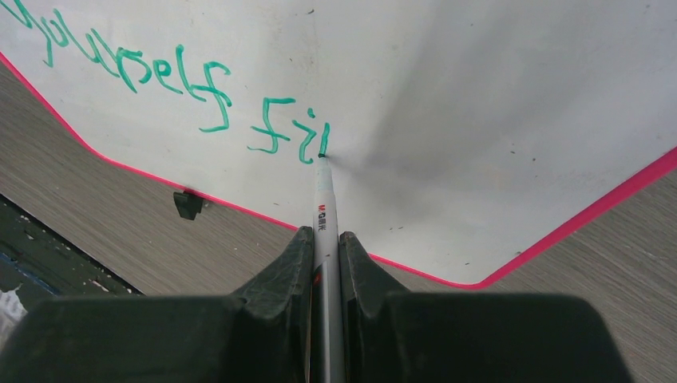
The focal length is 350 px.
Operator: Checking: how far is point (210, 106) from my camera right now, in cm? Format: JSON
Robot: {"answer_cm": 18.3}
Operator: What distance is point (183, 234) from the camera at, in cm? Format: JSON
Robot: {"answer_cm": 33.9}
Operator: is point (596, 227) further away than 12 cm from cam
Format: JSON
Robot: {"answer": true}
Operator: How far off is point (385, 289) from point (596, 227), in cm? Format: JSON
Robot: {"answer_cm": 27.1}
Operator: How far does the camera sit from point (672, 151), in cm? Format: JSON
Robot: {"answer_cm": 11.0}
Operator: Please tell me the depth of point (385, 289) as seen from the camera. In cm, please. Format: JSON
Robot: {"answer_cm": 8.3}
Operator: whats closer to the camera point (297, 250) or point (500, 232)
Format: JSON
Robot: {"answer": "point (297, 250)"}
Operator: How far is it from point (297, 250) over to point (500, 232), in cm? Format: JSON
Robot: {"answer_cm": 12.4}
